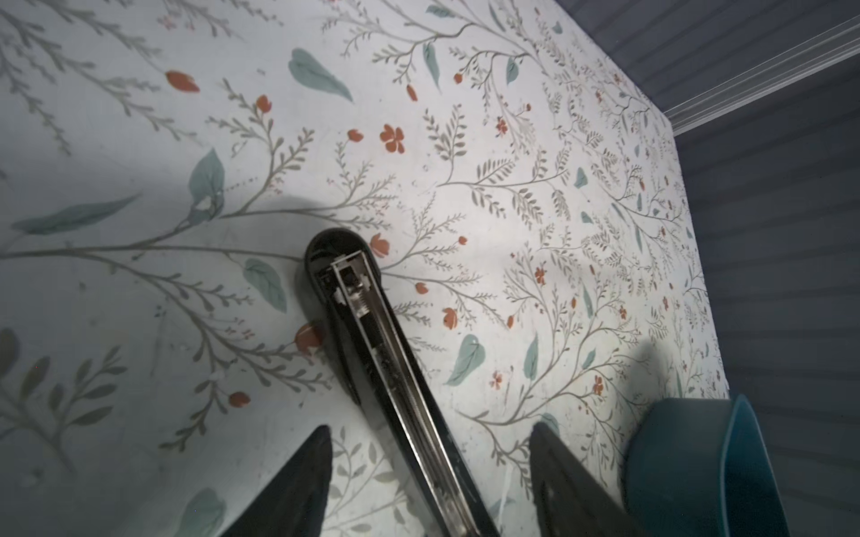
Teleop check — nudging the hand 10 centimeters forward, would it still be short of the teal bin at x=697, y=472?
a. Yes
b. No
b
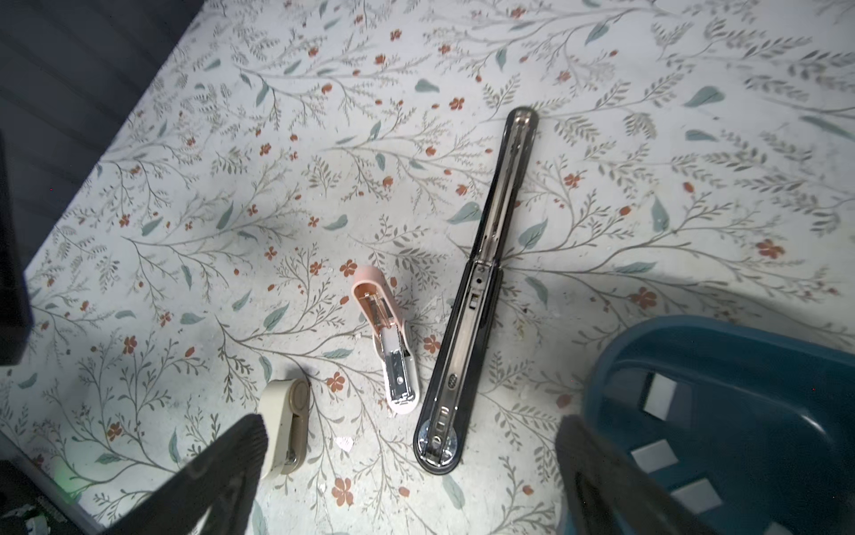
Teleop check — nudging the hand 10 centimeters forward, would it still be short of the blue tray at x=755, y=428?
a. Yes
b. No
b
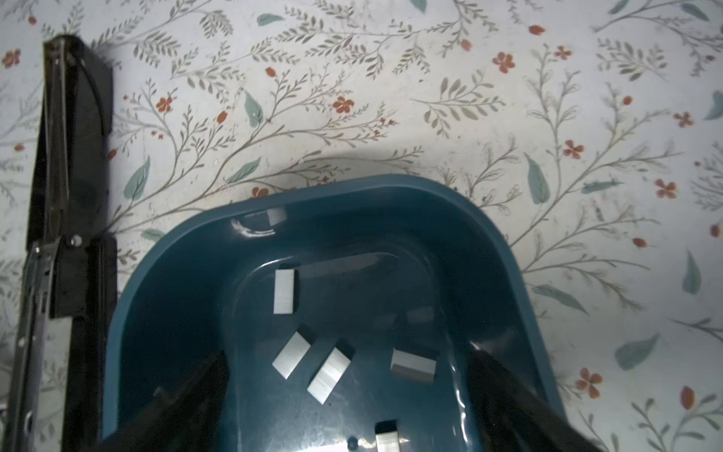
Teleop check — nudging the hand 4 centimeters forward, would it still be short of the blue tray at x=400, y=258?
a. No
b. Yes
b
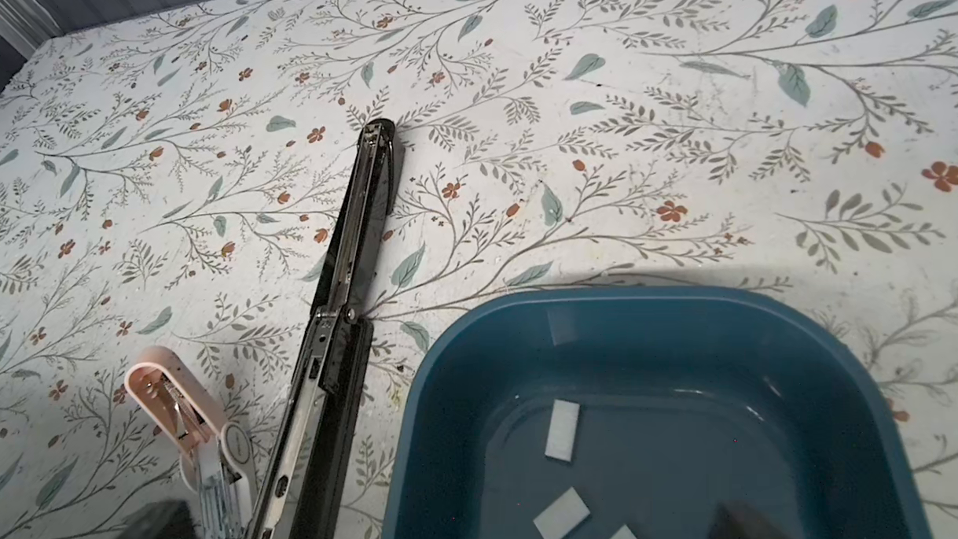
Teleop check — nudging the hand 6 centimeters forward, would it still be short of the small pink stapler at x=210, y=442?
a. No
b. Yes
b
